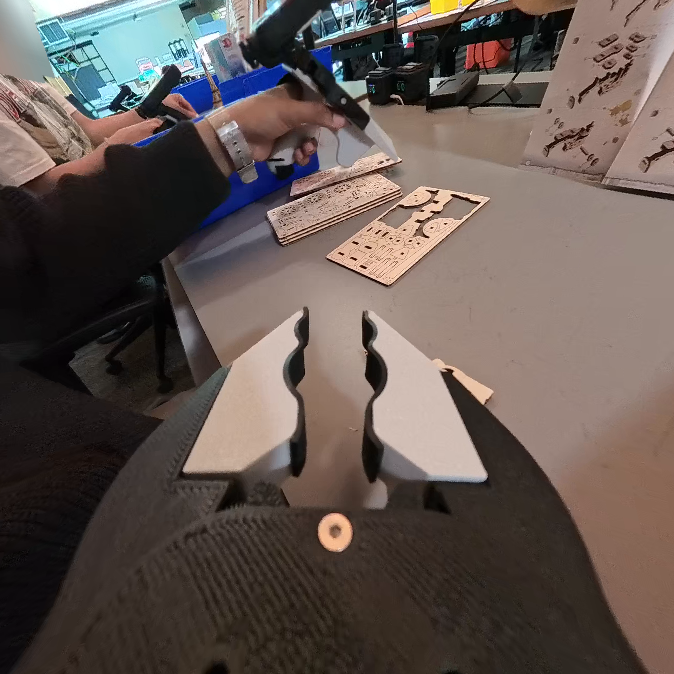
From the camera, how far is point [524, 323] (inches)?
7.8 inches.
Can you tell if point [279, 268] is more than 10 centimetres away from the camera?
Yes.
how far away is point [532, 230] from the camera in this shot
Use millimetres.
258 millimetres.
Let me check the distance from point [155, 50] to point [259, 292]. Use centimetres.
630.0 centimetres.
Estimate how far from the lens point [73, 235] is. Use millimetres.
276 millimetres.
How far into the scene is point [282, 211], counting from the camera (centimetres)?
39.0 centimetres.
